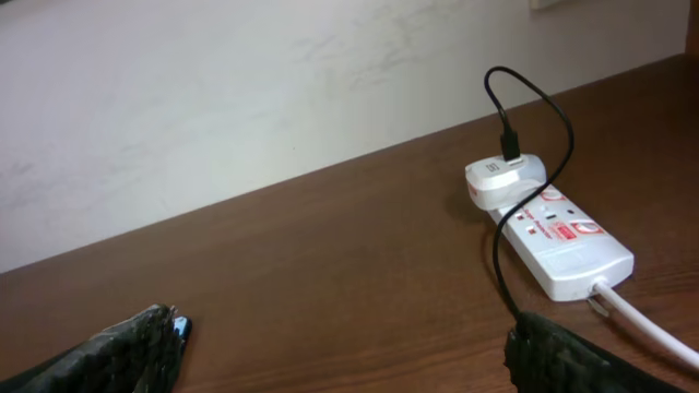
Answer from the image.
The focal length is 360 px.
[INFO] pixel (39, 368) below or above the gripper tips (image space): below
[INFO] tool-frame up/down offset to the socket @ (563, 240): down by 8 cm
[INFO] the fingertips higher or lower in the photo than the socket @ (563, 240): lower
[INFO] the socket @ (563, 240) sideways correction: right by 17 cm
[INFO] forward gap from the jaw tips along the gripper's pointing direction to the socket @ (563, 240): 17 cm
